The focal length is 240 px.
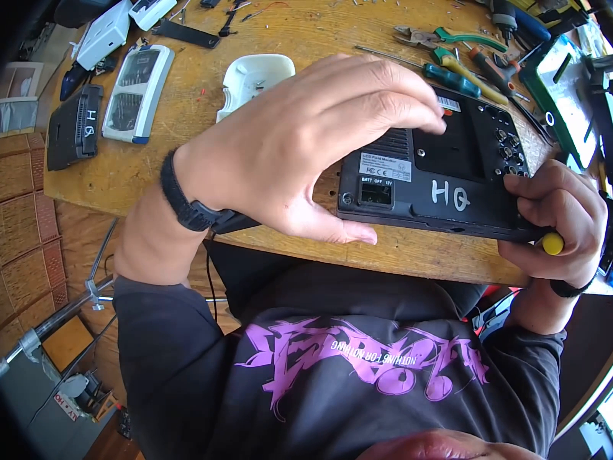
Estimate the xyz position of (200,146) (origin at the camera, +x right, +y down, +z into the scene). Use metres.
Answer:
(-0.079, -0.060, 0.152)

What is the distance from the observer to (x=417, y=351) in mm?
256

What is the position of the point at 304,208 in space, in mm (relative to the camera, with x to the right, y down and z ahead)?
(-1, -15, 164)

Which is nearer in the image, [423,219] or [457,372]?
[423,219]

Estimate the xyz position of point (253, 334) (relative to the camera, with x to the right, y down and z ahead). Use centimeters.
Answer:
(-7.1, 13.4, 27.9)

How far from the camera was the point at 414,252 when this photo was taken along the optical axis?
25.1 cm

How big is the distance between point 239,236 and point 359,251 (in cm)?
14.2

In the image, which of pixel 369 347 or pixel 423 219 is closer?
pixel 423 219

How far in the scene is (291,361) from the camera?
0.812 feet

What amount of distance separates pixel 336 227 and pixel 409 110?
95 millimetres

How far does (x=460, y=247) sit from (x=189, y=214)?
0.951 ft

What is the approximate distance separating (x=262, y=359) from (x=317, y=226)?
0.19 meters

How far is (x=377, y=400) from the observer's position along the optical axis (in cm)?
18.8

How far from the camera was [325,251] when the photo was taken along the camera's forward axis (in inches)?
10.53

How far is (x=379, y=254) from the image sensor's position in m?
0.26

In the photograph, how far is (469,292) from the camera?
0.40 meters

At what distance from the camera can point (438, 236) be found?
24.3 cm

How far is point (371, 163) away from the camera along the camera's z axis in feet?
0.51

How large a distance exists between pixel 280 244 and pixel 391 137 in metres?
0.17

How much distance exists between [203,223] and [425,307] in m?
0.34
